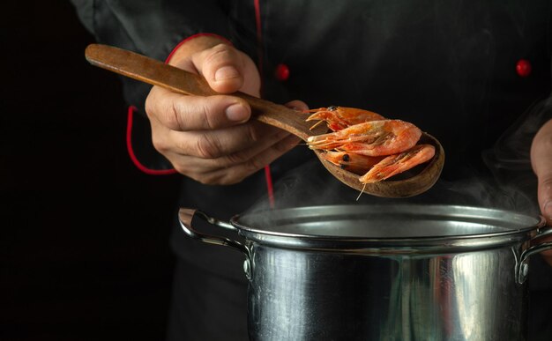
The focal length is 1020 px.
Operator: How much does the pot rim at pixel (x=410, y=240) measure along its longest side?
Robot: 21.2cm
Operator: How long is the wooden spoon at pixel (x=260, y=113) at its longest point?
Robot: 30.2cm
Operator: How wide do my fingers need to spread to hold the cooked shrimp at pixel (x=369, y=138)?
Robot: 2.6cm
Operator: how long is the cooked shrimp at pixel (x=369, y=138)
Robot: 8.9cm
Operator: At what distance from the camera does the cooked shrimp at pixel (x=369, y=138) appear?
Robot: 79.6cm
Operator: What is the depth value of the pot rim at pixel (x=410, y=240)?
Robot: 66.5cm
